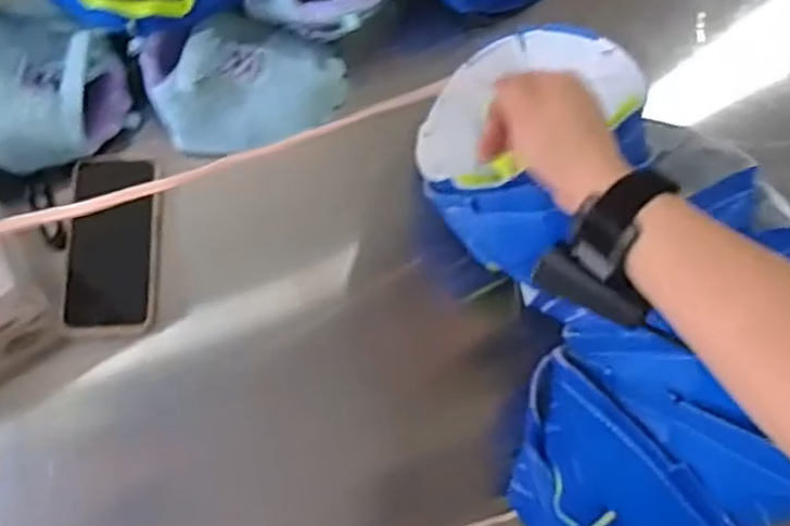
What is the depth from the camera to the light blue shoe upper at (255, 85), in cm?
68.0
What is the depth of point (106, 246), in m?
0.648
